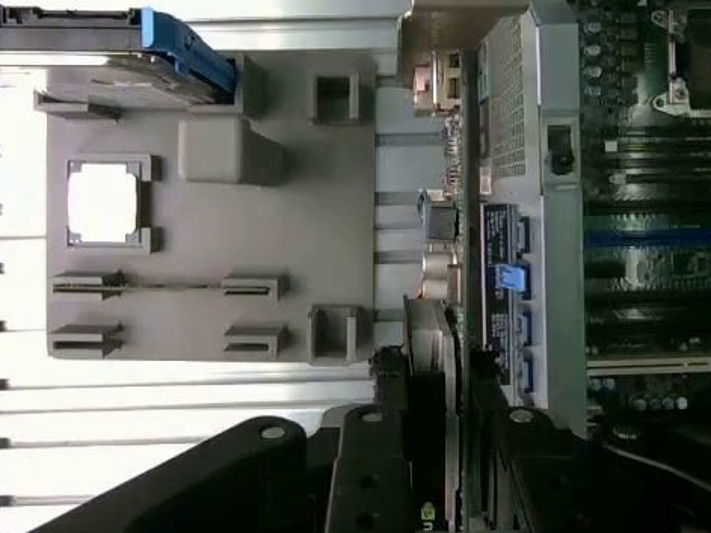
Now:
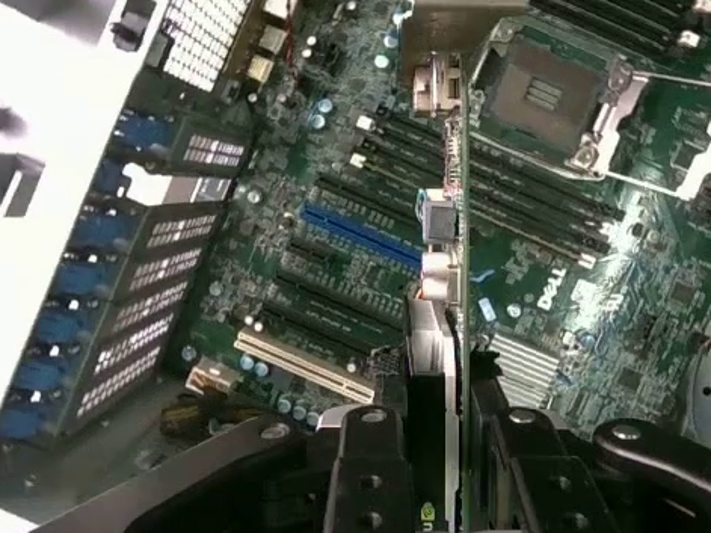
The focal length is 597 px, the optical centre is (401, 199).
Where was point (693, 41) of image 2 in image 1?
out of view
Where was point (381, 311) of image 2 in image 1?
[678, 292]
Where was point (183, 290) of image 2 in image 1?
hidden
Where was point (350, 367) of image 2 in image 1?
[682, 347]
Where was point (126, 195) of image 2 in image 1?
hidden
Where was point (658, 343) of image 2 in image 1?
out of view
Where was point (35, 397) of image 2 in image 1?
hidden
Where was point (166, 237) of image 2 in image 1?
hidden
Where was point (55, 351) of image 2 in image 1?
hidden
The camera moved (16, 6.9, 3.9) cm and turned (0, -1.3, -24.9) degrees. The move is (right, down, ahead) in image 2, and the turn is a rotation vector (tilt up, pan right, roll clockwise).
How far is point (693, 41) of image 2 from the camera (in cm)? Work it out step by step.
Same point in image 1: out of view, so can't triangulate
Depth by eye ≈ 32.3 cm
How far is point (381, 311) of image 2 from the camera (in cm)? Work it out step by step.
Same point in image 1: (678, 292)
Lens distortion: small
Without the rotation = (678, 292) rotated by (0, 1.3, 24.9) degrees = (628, 405)
Shift in x = 628 − 381 = 247 px
Pixels from centre = 628 − 401 = 227 px
Depth = (focal length × move right − pixels from centre × move ahead) / shift = (597 × 16 − 227 × 3.9) / 247 = (9552 − 885.3) / 247 = 8666.7 / 247 = 35.1 cm
